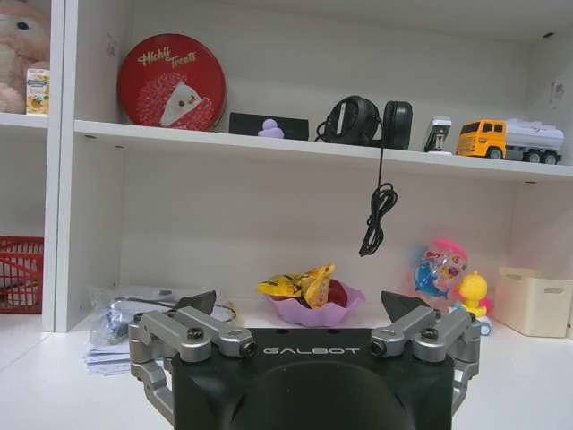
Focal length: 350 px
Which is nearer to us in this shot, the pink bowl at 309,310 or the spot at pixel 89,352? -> spot at pixel 89,352
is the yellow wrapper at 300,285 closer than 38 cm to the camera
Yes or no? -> No.
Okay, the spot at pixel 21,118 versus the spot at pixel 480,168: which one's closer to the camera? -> spot at pixel 21,118
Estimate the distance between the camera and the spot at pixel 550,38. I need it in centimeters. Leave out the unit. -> 81.3
